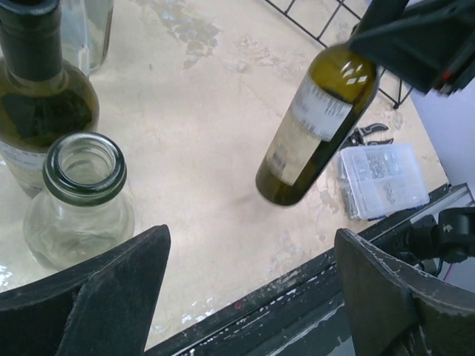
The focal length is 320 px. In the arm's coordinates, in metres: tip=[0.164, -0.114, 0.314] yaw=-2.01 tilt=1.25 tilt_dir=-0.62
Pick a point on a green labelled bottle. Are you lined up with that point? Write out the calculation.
Green labelled bottle: at (37, 104)
Spot straight below the gripper: (143, 274)
Offset right in the image ≈ -0.111 m
Offset up in the image ≈ 0.089 m
Image right, in the arm's axes = (cos(yaw), sin(yaw)) = (cos(-2.01), sin(-2.01)) = (-0.425, -0.905)
Image up, in the arm's axes = (-sin(yaw), cos(yaw)) = (0.905, -0.425)
Move = offset right × image right + offset up × image up = -0.111 × (-0.425, -0.905) + 0.089 × (0.905, -0.425) = (0.128, 0.063) m
New position = tip + move = (0.164, -0.114) + (0.128, 0.063) = (0.292, -0.051) m
Distance to move = √(0.128² + 0.063²) = 0.143 m
Lined up (within 0.02 m)? 0.143 ≥ 0.02, so no
